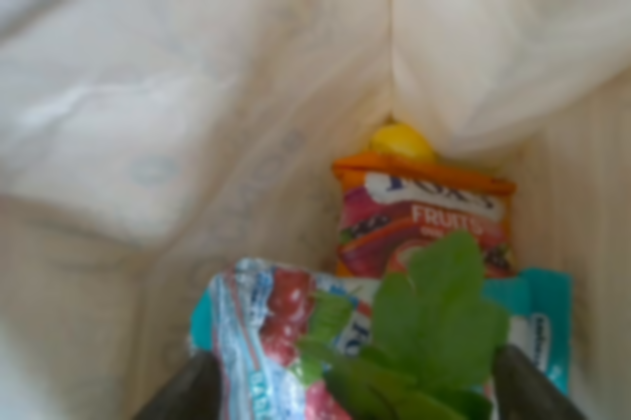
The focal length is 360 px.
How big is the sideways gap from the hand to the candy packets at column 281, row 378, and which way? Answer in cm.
2.7 centimeters left
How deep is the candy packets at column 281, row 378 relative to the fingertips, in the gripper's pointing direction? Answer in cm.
2.4 centimeters
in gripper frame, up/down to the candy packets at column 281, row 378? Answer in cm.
4.1 centimeters down
